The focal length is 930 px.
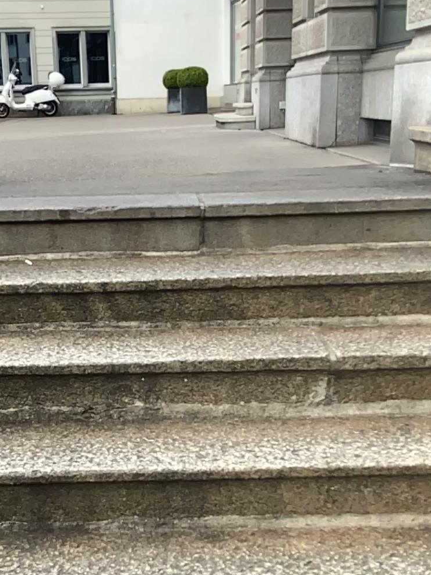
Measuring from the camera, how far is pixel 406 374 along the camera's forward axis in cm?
271

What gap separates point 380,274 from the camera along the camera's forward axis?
2979 millimetres

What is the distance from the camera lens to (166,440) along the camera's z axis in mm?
2397

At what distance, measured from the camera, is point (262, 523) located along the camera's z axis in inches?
88.9

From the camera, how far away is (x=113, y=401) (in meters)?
2.59

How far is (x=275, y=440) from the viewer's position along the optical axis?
7.86 feet

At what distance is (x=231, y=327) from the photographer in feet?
9.28

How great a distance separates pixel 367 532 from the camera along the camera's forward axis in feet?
7.33

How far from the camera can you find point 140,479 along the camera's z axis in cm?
233
